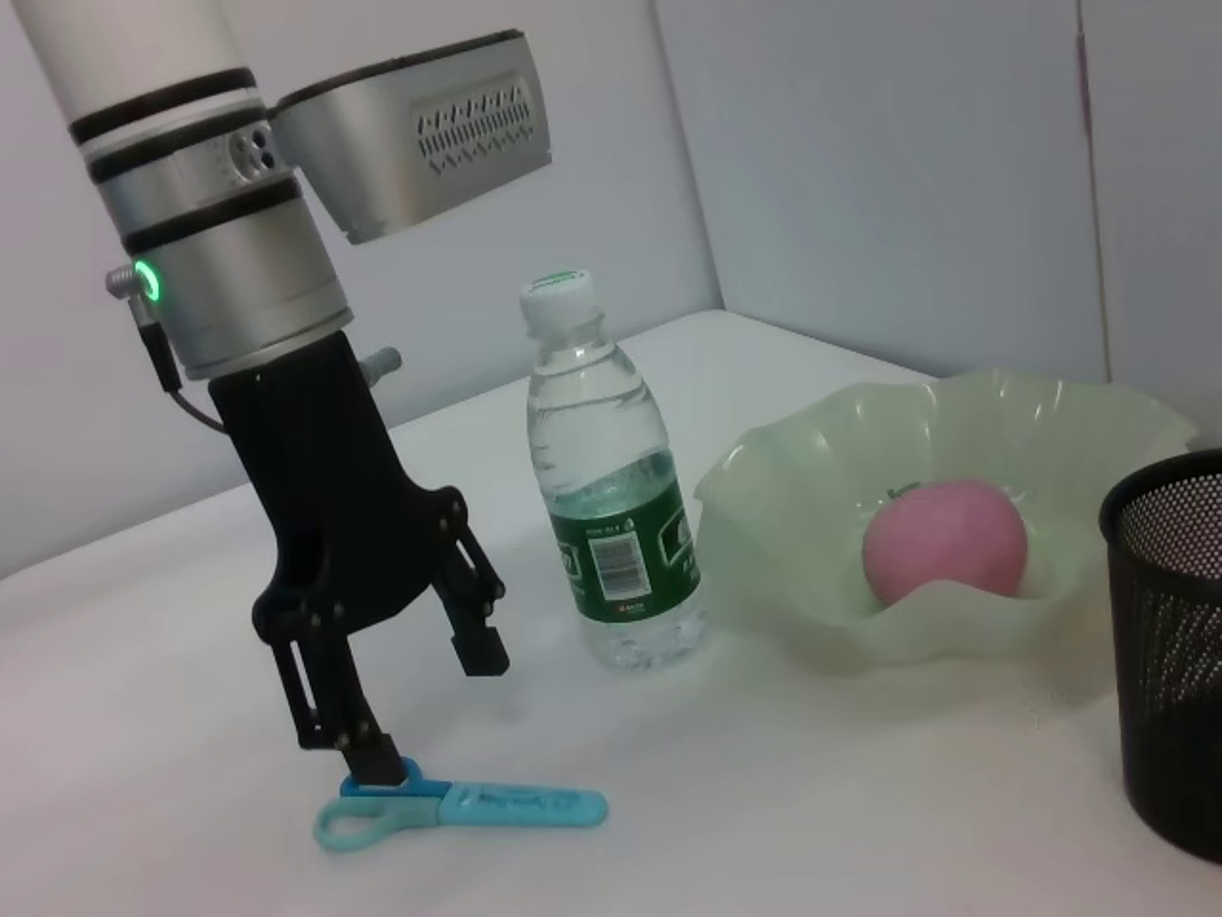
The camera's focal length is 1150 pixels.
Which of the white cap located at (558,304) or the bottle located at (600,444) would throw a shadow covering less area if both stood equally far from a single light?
The white cap
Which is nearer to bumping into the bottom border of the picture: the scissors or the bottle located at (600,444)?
The scissors
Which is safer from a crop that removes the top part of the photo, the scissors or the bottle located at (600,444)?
The scissors
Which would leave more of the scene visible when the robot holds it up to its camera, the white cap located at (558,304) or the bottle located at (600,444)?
The white cap
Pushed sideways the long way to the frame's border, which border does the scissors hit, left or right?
Right
